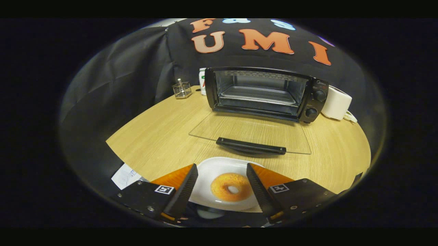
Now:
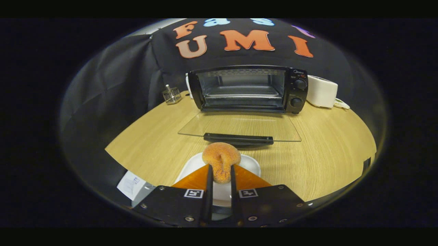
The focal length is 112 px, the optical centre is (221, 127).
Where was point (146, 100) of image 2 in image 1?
[154, 92]
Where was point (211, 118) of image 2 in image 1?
[222, 119]
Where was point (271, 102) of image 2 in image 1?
[286, 109]
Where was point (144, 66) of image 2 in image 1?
[156, 57]
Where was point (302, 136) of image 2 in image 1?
[311, 148]
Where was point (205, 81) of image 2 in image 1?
[221, 79]
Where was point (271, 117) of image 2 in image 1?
[284, 124]
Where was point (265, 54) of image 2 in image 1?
[283, 56]
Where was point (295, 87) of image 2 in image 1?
[314, 97]
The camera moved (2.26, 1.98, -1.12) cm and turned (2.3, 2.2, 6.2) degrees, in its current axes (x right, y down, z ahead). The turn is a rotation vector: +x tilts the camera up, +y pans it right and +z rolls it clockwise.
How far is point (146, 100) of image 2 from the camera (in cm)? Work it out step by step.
Same point in image 1: (154, 92)
Lens distortion: too large to triangulate
Depth ~ 88.2 cm
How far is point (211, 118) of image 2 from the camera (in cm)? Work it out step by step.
Same point in image 1: (222, 119)
Lens distortion: small
Without the rotation = (222, 119) rotated by (-2.3, -2.2, -6.2) degrees = (217, 124)
Parallax in x = 217 - 211 = 6 px, too small to triangulate
Depth ~ 37.3 cm
